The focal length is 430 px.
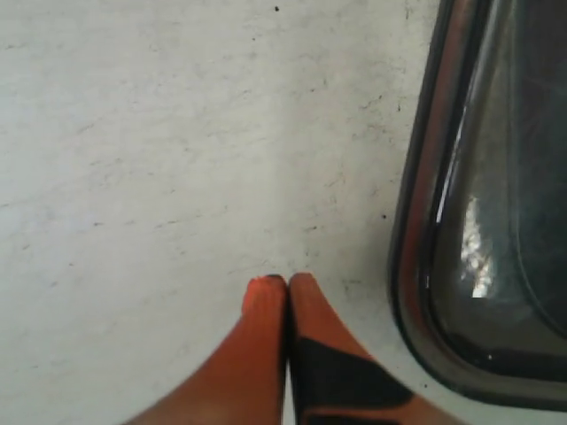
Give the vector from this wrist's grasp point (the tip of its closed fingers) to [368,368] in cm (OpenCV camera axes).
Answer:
(1.3, -0.2, -4.6)

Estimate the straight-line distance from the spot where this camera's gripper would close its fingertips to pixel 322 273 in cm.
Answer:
5.8

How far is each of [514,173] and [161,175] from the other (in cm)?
14.2

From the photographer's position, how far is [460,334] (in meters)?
0.18

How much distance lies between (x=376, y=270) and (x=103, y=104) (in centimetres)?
12.3

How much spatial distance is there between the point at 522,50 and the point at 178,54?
135 mm

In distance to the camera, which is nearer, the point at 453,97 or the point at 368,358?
the point at 368,358

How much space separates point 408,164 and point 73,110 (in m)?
0.13

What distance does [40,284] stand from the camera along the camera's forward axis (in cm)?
16.1

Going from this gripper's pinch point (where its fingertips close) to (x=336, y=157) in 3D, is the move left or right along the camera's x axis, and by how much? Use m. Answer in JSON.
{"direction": "right", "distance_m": 0.020}

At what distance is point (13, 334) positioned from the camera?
0.16m

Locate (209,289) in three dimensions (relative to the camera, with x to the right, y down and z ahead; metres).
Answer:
(-0.028, 0.038, 0.170)

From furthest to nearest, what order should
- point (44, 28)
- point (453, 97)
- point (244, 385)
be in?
point (453, 97)
point (44, 28)
point (244, 385)

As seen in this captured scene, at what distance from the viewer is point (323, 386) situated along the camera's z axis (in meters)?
0.07

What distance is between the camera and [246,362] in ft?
0.25

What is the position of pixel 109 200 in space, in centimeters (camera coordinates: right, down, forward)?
(-6.4, 0.3, 16.2)

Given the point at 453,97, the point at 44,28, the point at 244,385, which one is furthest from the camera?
the point at 453,97

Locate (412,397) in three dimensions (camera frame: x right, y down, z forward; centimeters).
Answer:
(1.9, 3.0, 6.5)

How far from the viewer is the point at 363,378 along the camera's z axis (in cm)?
7.0

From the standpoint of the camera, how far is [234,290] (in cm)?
17.1

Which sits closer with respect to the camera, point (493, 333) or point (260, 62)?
point (260, 62)

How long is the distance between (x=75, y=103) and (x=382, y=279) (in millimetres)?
135

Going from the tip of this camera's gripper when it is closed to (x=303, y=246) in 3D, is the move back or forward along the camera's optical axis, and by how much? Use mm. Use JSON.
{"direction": "forward", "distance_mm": 54}

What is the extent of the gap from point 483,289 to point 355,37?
116mm

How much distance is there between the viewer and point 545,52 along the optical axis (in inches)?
6.97

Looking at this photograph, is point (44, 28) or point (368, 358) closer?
point (368, 358)

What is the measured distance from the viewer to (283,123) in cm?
16.8
